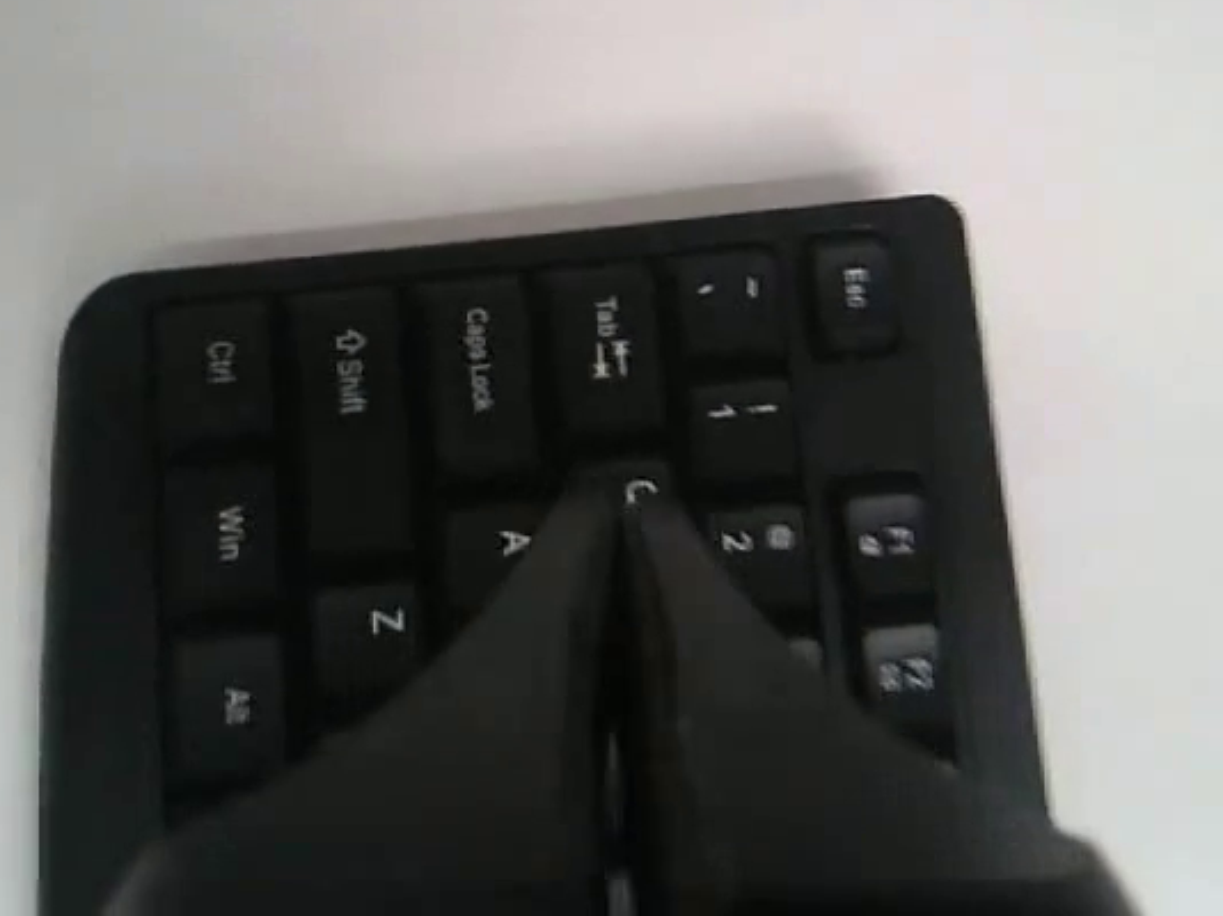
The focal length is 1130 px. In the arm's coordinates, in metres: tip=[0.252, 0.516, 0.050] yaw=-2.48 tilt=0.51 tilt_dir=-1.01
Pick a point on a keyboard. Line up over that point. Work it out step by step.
Keyboard: pixel (328, 482)
Where the gripper would land: (583, 589)
Offset right in the picture ≈ -0.038 m
Offset up in the picture ≈ 0.017 m
Picture right, in the arm's axes = (cos(yaw), sin(yaw)) = (cos(-2.48), sin(-2.48)) = (-0.789, -0.614)
Picture up, in the arm's axes = (-sin(yaw), cos(yaw)) = (0.614, -0.789)
Move = offset right × picture right + offset up × picture up = -0.038 × (-0.789, -0.614) + 0.017 × (0.614, -0.789) = (0.040, 0.010) m
Target = tip + move = (0.252, 0.516) + (0.040, 0.010) = (0.292, 0.526) m
Distance to move = √(0.040² + 0.010²) = 0.041 m
Lined up before moving (within 0.02 m)? 0.041 ≥ 0.02, so no
